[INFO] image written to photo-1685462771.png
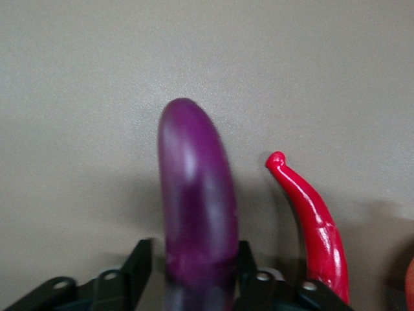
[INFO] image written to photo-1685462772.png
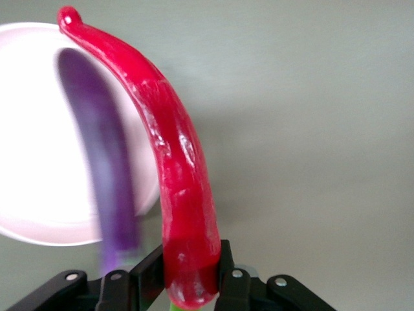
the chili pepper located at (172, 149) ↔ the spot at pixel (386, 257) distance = 34.3 centimeters.
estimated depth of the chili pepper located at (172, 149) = 10.5 centimeters.
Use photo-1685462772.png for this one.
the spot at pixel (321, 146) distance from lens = 27.3 centimeters.
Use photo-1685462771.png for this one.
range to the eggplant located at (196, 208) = 12.2 centimeters.
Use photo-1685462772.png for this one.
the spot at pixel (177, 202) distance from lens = 10.9 centimeters.
